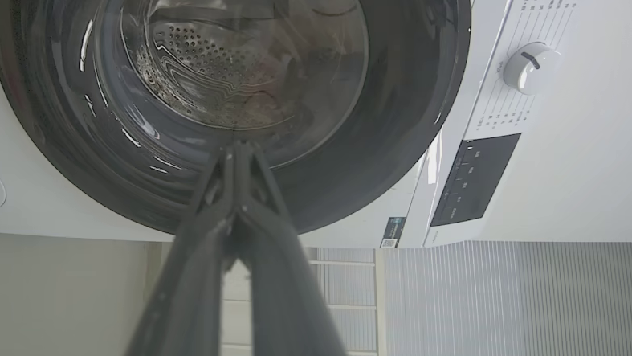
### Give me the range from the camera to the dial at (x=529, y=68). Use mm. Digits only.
471

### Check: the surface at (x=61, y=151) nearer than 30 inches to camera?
yes

